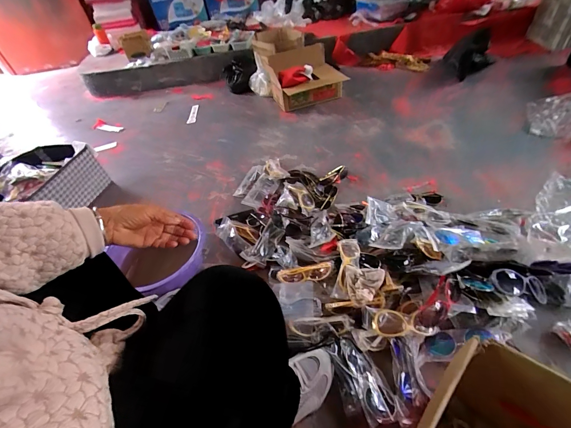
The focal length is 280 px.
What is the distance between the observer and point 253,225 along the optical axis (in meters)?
0.964

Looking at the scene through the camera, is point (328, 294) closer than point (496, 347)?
No

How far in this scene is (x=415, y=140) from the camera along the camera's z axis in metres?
1.314

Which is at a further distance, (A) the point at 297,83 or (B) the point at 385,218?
(A) the point at 297,83

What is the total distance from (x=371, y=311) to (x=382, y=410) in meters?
0.188

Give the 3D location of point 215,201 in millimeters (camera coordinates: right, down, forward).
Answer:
(-274, -50, 1107)

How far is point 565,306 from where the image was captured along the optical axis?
2.234ft

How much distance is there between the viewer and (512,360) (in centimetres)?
40.6

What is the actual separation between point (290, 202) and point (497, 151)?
1017mm

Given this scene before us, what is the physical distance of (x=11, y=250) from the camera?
328mm

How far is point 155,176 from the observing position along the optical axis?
1325 mm

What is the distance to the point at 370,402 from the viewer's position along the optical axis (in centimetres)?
55.6

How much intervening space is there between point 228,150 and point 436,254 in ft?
3.326

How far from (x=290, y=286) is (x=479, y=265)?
497mm

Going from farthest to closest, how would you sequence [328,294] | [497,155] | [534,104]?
1. [534,104]
2. [497,155]
3. [328,294]

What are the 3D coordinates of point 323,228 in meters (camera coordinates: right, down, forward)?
(0.112, 0.042, 0.829)

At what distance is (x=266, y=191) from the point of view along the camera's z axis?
108.4cm

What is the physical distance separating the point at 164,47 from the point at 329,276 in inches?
76.66

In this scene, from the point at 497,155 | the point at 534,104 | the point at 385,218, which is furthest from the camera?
the point at 534,104

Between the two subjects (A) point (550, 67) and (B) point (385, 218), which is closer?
(B) point (385, 218)

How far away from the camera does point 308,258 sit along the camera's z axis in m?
0.800

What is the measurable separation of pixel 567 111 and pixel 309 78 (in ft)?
3.922

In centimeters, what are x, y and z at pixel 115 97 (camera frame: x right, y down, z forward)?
(-121.4, -83.1, 203.2)
